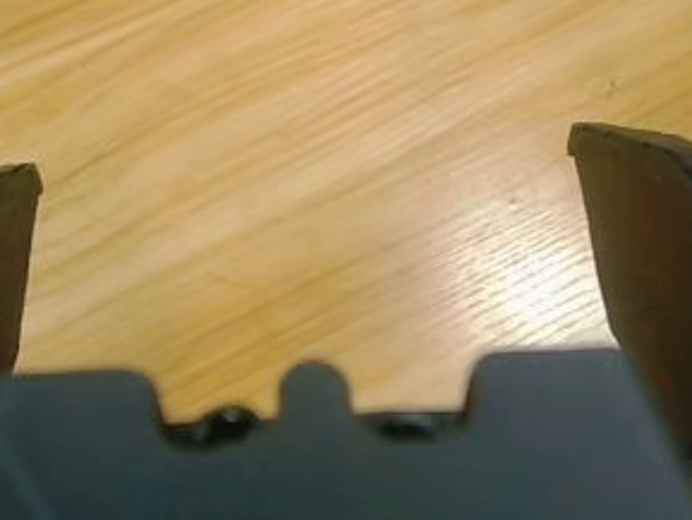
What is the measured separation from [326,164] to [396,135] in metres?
0.03

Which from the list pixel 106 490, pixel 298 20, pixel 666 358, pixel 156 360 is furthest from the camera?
pixel 298 20

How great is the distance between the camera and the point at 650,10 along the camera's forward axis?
0.991 ft

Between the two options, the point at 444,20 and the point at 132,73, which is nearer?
the point at 132,73

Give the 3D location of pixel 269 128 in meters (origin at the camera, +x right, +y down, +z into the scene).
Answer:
(-0.030, -0.051, 0.270)

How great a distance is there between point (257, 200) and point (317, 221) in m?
0.02

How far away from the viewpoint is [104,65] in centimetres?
26.2

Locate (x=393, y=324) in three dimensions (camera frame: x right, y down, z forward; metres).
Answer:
(0.018, 0.024, 0.272)

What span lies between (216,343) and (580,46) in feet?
0.62

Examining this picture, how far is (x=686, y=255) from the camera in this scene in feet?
0.31

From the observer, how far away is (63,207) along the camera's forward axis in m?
0.25

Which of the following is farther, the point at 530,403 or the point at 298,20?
the point at 298,20

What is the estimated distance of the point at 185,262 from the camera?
260 millimetres

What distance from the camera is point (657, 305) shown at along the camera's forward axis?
10.0 centimetres

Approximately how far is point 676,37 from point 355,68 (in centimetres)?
13.7

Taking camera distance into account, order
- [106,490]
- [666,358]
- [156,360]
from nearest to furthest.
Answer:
[106,490] < [666,358] < [156,360]

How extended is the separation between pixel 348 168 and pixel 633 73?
12.7 centimetres

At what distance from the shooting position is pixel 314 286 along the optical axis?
0.878ft

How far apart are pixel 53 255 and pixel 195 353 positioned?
0.206 ft

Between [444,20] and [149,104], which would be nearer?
[149,104]

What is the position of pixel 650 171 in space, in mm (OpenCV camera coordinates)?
(42, -12, 101)

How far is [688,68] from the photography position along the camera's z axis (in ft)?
0.99

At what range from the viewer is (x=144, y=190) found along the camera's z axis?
10.24 inches
